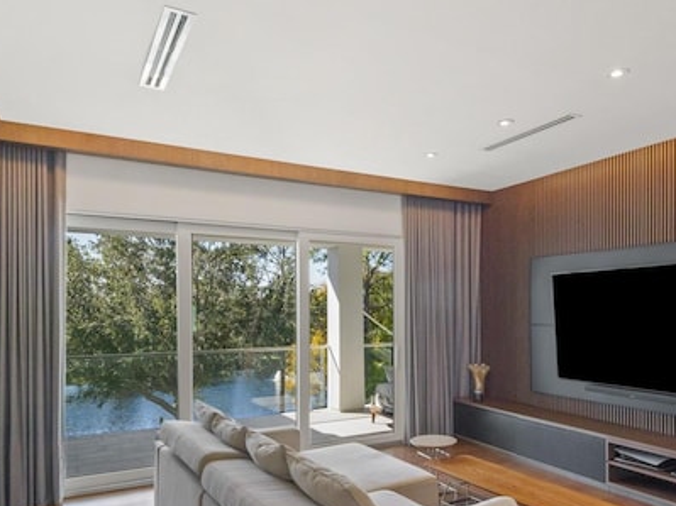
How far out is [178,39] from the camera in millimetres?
2900

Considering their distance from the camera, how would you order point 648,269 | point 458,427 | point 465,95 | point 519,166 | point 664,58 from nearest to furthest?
point 664,58 < point 465,95 < point 648,269 < point 519,166 < point 458,427

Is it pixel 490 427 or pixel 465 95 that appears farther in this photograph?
pixel 490 427

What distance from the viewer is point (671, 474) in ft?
11.8

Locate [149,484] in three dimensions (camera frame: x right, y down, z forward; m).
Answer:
(-1.46, 1.83, 4.63)

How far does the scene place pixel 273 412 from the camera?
5297 millimetres

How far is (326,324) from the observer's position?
220 inches

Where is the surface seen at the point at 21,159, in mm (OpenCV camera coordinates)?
(-2181, -626, 4457)

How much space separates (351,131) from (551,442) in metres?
2.99

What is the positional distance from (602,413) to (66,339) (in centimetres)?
433

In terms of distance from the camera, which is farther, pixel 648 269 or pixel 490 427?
pixel 490 427

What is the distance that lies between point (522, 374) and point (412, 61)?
369 cm

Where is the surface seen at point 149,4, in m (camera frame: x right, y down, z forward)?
(-0.74, -0.99, 2.58)

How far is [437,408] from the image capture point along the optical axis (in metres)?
5.90

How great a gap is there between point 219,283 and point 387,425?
222cm

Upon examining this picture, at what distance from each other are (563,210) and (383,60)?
2949mm

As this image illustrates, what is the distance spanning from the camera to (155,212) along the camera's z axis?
4877 millimetres

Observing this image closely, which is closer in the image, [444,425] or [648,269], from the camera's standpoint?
[648,269]

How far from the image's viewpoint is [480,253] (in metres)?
6.29

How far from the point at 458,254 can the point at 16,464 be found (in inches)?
168

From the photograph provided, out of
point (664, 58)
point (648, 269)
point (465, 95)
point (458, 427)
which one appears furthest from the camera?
point (458, 427)

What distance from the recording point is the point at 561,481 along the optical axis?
4.35m

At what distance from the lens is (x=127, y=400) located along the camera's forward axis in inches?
186
